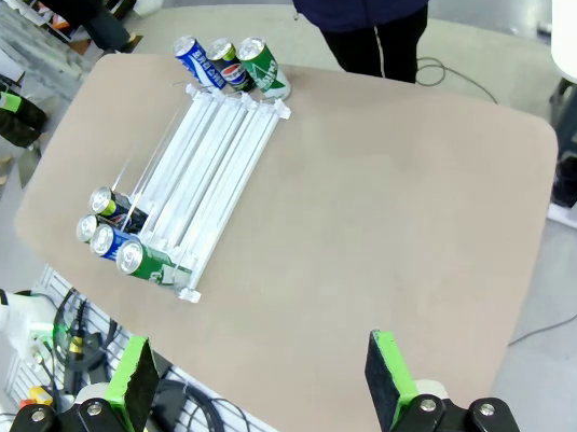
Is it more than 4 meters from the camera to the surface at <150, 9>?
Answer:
no
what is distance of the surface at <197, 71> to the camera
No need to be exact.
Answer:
0.72 meters
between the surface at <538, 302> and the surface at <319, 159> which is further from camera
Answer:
the surface at <538, 302>
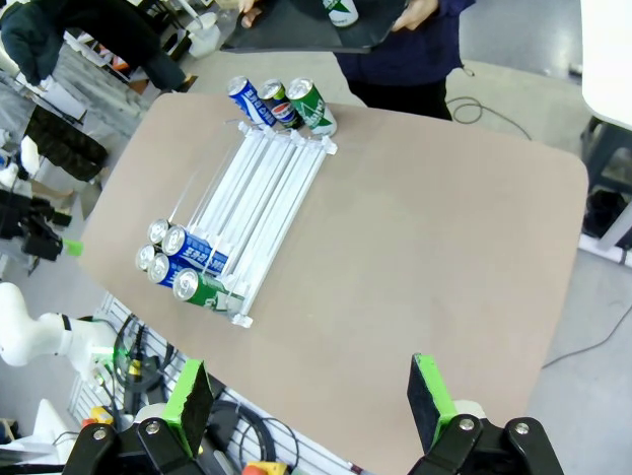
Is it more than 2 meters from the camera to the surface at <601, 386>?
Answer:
no
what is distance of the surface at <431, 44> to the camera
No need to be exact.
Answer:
0.74 meters
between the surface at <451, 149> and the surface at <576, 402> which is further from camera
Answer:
the surface at <576, 402>
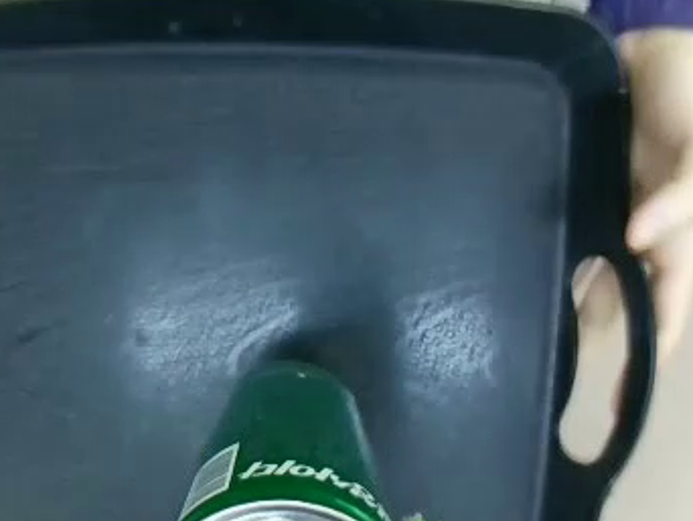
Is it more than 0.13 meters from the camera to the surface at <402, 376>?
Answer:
yes
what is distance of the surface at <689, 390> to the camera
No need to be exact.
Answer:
0.49 meters
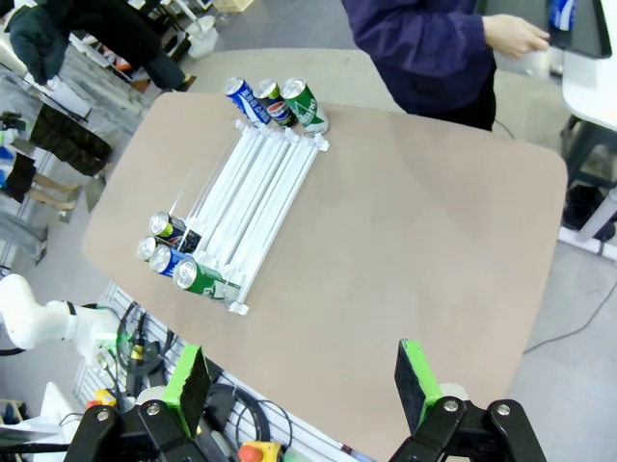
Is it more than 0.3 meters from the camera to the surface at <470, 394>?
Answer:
yes
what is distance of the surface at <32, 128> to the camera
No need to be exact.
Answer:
1.81 meters
